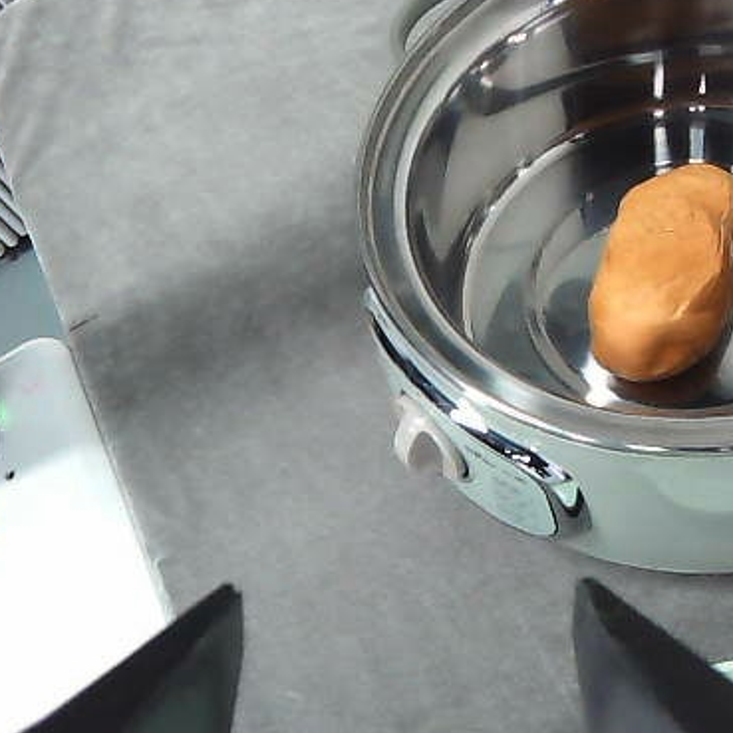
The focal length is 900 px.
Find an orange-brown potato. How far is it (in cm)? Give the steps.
Location: (668, 289)
Endpoints: (638, 381), (707, 165)
Size in pixels = √((707 − 638)² + (381 − 165)²) = 227 px
Actual size ≈ 8.8 cm
Distance from the camera = focal length × actual size / size in pixels = 900 × 8.8 / 227 = 34.9 cm
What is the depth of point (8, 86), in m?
0.648
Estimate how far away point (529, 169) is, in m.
0.432
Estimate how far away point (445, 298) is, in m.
0.389
